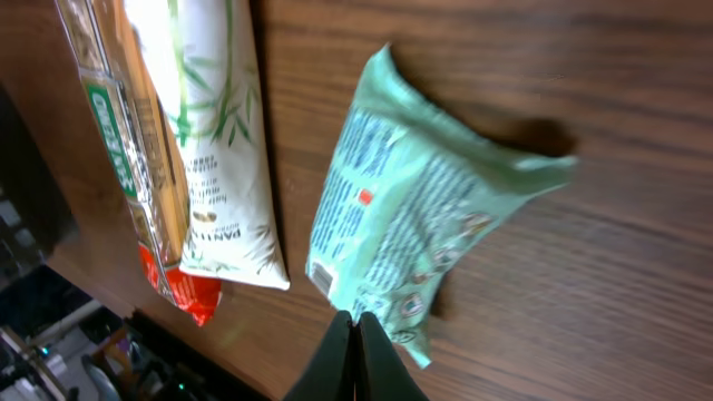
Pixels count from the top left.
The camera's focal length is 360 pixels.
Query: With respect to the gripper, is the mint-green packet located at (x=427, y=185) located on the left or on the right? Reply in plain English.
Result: Right, that's it.
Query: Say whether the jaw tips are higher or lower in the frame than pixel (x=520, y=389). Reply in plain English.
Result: In the frame, the jaw tips appear higher than pixel (x=520, y=389).
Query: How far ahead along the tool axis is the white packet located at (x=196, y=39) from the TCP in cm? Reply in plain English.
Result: The white packet located at (x=196, y=39) is 7.8cm ahead.
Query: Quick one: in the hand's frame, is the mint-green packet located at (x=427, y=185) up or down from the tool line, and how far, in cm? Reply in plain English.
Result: Move the gripper 2.3cm up.
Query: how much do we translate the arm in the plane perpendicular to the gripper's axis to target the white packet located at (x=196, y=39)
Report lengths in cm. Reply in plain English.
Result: About 6.0cm left and 7.0cm up.
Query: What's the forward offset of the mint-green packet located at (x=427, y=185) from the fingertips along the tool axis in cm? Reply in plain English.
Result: 4.4cm along the approach axis.
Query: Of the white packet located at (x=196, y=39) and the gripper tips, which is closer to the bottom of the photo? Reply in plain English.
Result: The gripper tips are closer to the bottom edge than the white packet located at (x=196, y=39).
